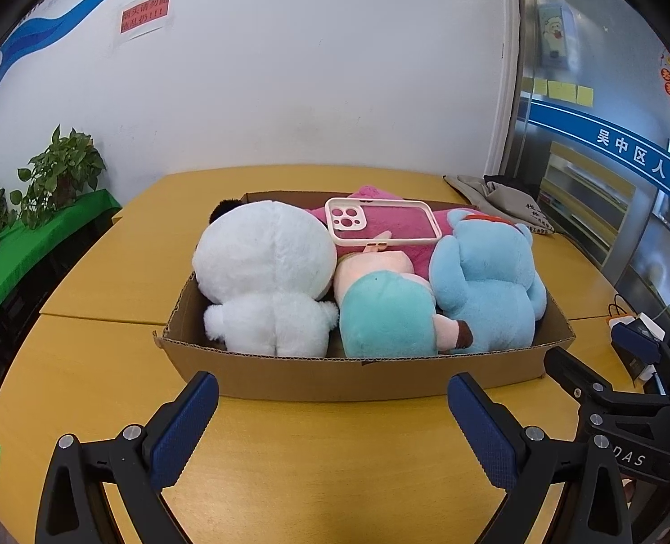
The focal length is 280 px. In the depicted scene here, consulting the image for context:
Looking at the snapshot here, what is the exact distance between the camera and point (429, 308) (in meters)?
0.24

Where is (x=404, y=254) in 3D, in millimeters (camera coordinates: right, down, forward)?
(82, -21, 318)

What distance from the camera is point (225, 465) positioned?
190 mm

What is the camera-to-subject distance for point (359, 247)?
0.34 meters

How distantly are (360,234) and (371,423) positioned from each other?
22.3cm

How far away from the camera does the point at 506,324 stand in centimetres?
24.6

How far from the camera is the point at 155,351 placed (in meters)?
0.29

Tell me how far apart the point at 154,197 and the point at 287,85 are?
0.57 m

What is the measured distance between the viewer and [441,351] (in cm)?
23.0

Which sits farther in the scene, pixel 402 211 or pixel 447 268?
pixel 402 211

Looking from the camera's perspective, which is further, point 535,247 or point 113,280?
point 535,247

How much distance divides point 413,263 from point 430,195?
1.751 feet

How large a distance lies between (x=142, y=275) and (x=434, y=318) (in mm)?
463

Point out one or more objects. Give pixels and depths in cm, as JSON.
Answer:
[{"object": "pale phone case", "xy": [382, 222], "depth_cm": 35.8}, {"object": "cardboard box", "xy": [363, 378], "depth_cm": 22.0}]

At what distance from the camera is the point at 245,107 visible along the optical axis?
0.82 metres

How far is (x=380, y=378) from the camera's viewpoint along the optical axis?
0.731 feet

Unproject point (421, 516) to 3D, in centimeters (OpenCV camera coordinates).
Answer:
(7.6, 20.8, 15.9)

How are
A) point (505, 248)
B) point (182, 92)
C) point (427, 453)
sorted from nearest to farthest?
point (427, 453) → point (505, 248) → point (182, 92)
